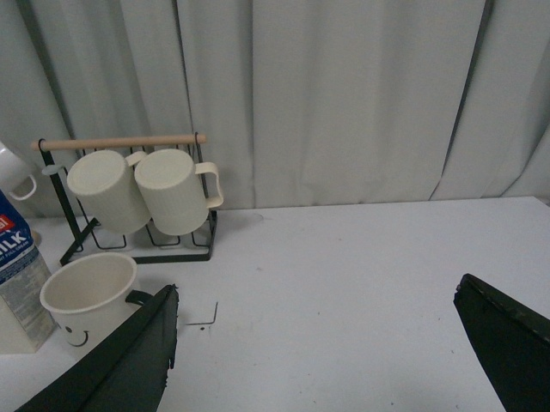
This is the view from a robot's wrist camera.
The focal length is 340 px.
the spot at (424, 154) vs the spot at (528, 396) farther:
the spot at (424, 154)
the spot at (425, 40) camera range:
477 mm
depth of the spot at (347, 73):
497 mm
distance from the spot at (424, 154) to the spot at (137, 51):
476 mm
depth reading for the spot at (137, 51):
464 mm
